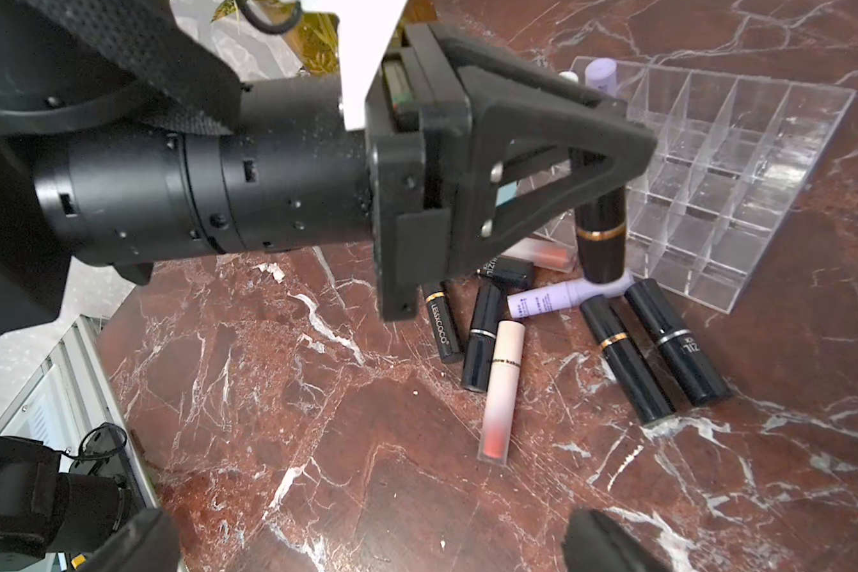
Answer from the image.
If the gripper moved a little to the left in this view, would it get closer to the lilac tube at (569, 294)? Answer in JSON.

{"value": "no"}

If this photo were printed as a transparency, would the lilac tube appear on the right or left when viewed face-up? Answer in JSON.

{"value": "right"}

